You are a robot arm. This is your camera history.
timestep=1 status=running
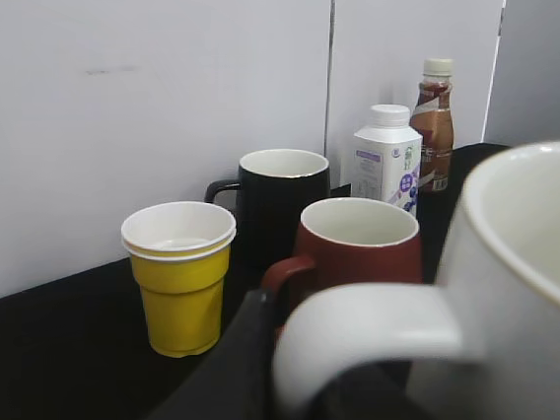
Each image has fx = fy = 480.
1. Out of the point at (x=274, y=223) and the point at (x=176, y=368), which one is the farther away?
The point at (x=274, y=223).
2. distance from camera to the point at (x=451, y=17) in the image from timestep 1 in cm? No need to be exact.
70 centimeters.
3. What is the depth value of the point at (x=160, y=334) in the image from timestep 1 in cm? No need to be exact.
32 centimeters.
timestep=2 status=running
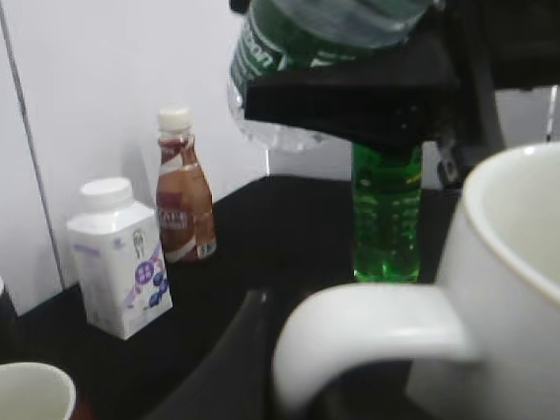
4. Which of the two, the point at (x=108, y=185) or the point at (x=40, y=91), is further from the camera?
The point at (x=40, y=91).
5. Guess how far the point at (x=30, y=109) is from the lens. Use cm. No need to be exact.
40 centimeters.
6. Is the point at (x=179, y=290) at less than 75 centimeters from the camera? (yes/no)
Yes.
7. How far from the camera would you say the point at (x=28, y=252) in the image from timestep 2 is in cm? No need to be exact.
43 centimeters.
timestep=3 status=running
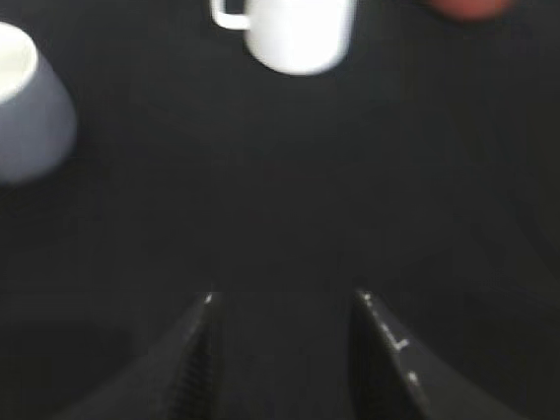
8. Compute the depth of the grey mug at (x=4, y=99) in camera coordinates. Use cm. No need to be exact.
29 centimeters.
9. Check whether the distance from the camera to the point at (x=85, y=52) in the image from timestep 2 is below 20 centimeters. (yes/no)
No.
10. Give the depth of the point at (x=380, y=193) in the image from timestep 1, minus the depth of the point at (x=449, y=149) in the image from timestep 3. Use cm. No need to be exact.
11 centimeters.
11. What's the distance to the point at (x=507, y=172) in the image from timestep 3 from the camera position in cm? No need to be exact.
38 centimeters.
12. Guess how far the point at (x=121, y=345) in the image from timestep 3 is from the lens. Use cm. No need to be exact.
29 centimeters.
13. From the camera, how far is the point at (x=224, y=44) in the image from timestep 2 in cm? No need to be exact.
61 centimeters.
